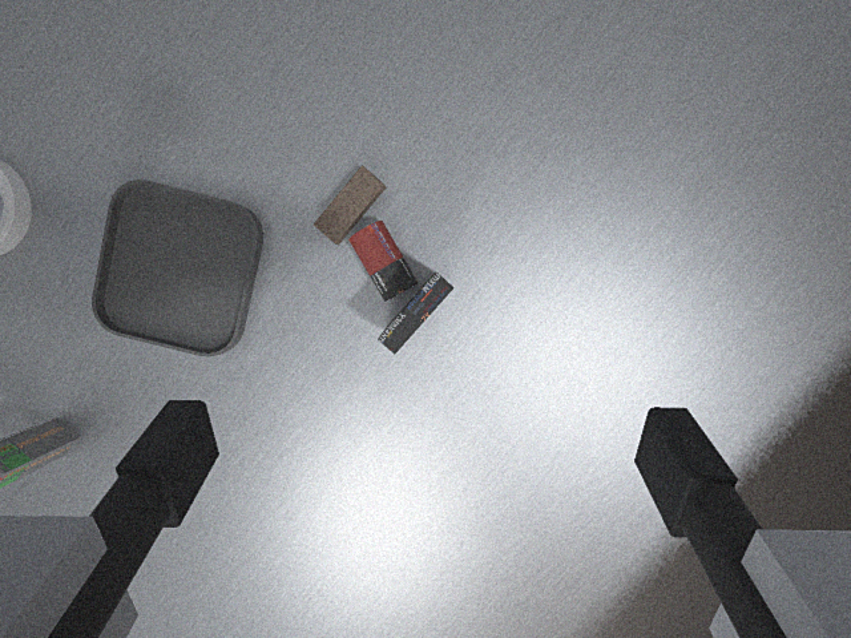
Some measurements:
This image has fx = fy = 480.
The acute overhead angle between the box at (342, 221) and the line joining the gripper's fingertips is 50°.
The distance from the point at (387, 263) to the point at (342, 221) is 55 millimetres.
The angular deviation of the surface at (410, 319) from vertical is 90°.
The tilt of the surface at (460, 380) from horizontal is 0°.
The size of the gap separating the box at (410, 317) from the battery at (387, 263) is 5 millimetres.
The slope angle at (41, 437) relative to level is 90°.
